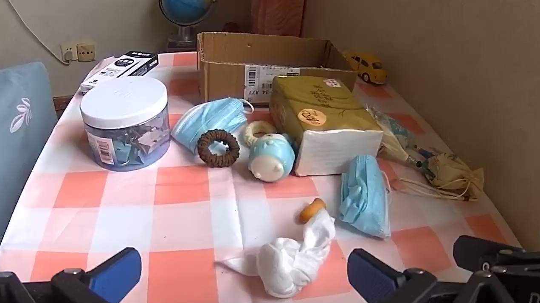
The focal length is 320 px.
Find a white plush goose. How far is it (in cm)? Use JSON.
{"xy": [291, 265], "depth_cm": 22.0}
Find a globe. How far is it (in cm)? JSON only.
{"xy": [187, 2], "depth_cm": 103.6}
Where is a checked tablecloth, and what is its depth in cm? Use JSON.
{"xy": [181, 273], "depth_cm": 24.2}
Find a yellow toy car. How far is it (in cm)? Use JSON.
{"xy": [369, 66], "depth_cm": 54.5}
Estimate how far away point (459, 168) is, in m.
0.317
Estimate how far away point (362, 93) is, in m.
0.518
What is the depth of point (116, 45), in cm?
127.2
